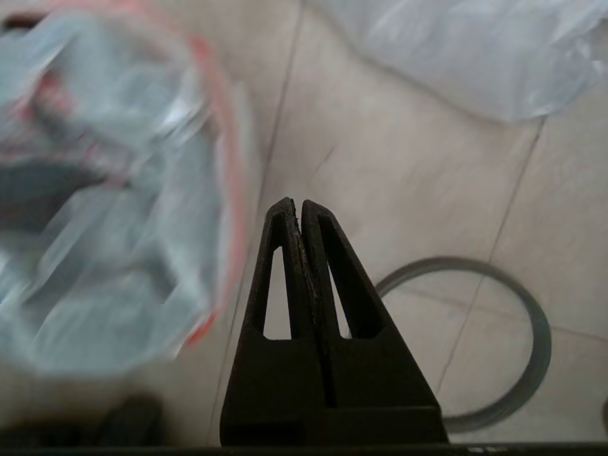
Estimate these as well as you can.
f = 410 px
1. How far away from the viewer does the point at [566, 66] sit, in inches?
16.3 inches.
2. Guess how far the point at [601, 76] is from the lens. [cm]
46.7 centimetres.
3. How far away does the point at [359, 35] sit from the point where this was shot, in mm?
421 millimetres.
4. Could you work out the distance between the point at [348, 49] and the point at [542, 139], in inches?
9.7 inches.
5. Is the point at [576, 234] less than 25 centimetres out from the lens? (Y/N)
N.
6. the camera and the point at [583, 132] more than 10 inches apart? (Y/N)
Y.
